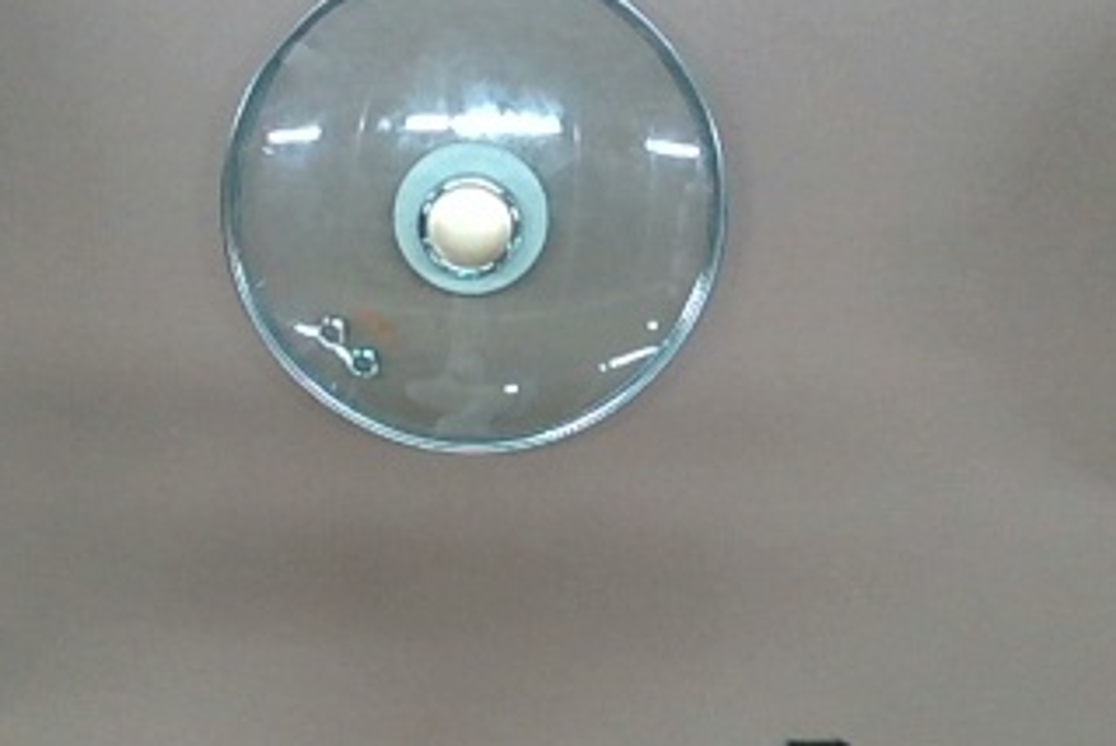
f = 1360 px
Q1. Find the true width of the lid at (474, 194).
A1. I'd estimate 24.0 centimeters.

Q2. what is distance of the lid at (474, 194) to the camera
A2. Looks like 61.2 centimeters.

